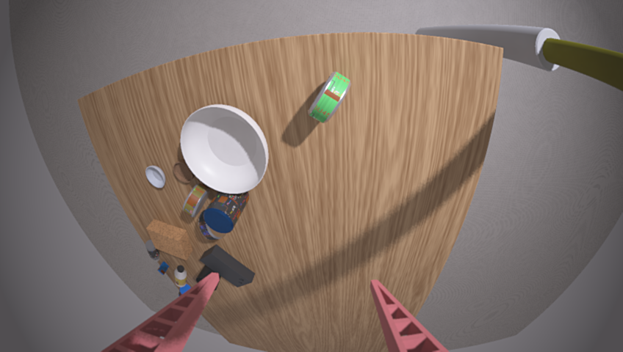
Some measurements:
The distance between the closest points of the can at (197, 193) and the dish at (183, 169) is 2.0 cm.
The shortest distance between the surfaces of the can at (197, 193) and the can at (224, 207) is 2.7 cm.
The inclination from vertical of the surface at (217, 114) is 59 degrees.
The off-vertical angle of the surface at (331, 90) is 61 degrees.
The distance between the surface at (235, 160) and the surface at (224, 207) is 10.9 cm.
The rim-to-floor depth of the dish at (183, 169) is 1.1 cm.
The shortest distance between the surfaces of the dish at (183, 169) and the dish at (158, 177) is 4.4 cm.
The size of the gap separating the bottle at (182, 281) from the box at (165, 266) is 4.6 cm.
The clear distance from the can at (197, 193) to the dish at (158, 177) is 9.6 cm.
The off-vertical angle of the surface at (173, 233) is 1 degree.
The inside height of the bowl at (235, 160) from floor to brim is 5.2 cm.
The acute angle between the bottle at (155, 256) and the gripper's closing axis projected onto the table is 77 degrees.
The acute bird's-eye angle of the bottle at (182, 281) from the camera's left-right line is 64 degrees.
